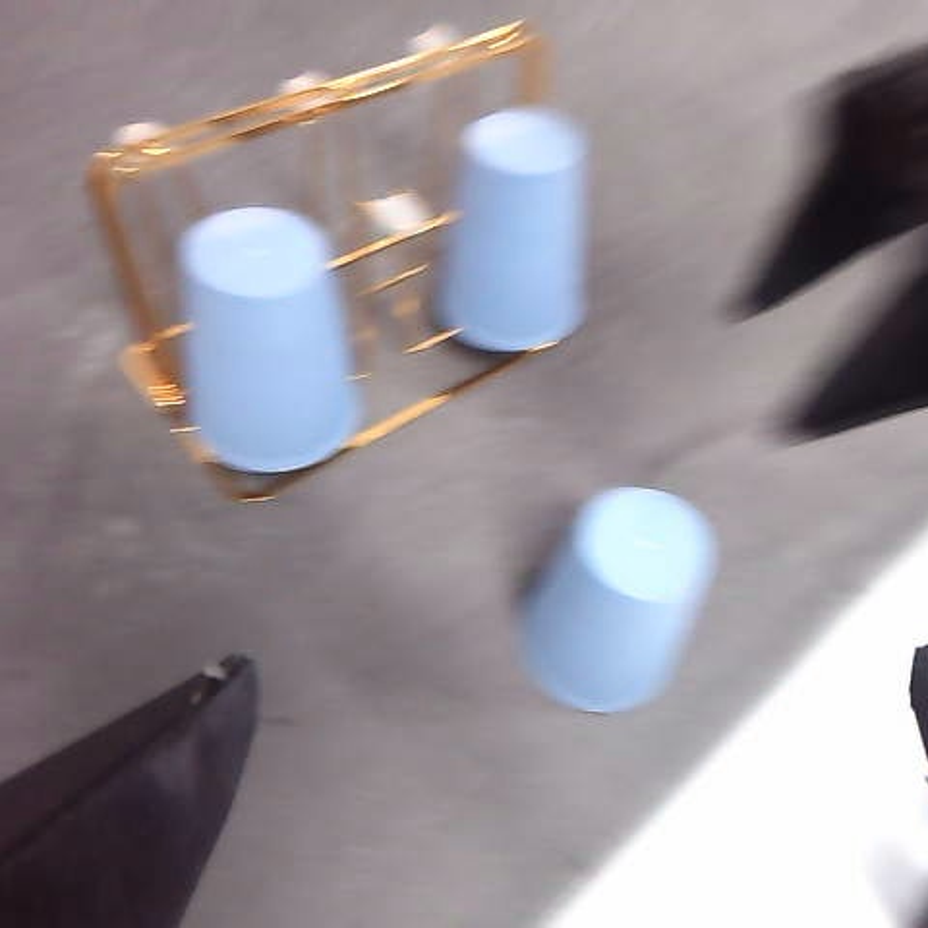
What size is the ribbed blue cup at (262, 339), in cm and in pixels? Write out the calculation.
Actual span ≈ 12.6 cm
Edge pixels: (241, 209), (285, 471)
Apparent span = √((285 − 241)² + (471 − 209)²) = 266 px
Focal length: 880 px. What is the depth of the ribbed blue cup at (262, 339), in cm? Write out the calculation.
Depth = focal length × actual span ÷ apparent span = 880 × 12.6 ÷ 266 = 41.7 cm
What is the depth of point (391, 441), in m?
0.52
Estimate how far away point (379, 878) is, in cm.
39.3
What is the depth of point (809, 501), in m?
0.55
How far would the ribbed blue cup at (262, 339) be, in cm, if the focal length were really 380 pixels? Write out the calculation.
Depth = focal length × actual span ÷ apparent span = 380 × 12.6 ÷ 266 = 18.0 cm
